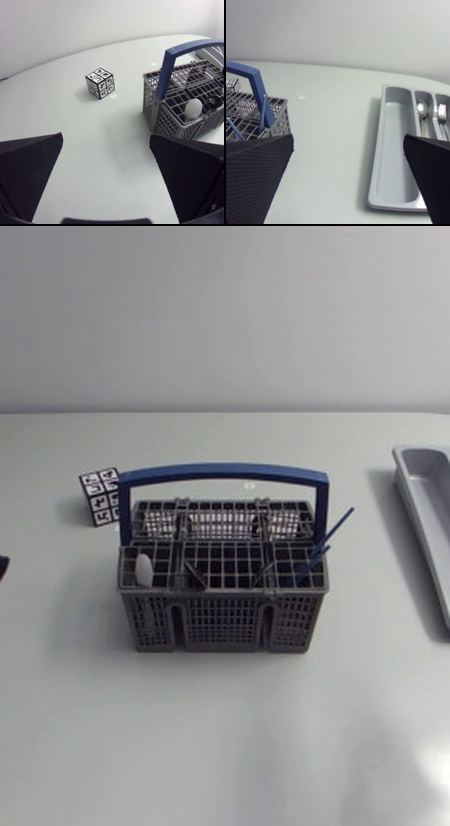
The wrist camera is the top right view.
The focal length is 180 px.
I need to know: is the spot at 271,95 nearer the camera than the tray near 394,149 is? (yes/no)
no

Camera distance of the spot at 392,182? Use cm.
Estimated at 31.4 centimetres.

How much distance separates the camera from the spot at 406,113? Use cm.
The depth is 48.9 centimetres.

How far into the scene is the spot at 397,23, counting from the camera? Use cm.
61.3 centimetres, roughly.

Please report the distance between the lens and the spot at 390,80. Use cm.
It's about 66.0 centimetres away.

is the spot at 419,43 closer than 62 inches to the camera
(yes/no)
yes

